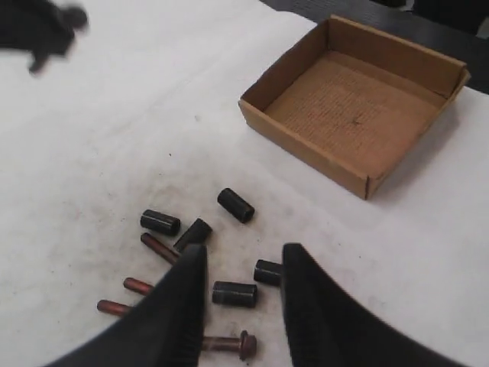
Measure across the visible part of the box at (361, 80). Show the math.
True size ≈ 15.9 cm
Edges: (297, 157), (399, 37)
Size in the image = √((399 − 297)² + (157 − 37)²) = 157 px
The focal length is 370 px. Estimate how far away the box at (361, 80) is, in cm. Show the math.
Depth = focal length × true size ÷ size in the image = 370 × 15.9 ÷ 157 = 37.5 cm
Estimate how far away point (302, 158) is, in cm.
35.8
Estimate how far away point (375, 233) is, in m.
0.31
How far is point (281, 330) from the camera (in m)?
0.29
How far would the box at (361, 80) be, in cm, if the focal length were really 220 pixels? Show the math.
Depth = focal length × true size ÷ size in the image = 220 × 15.9 ÷ 157 = 22.3 cm
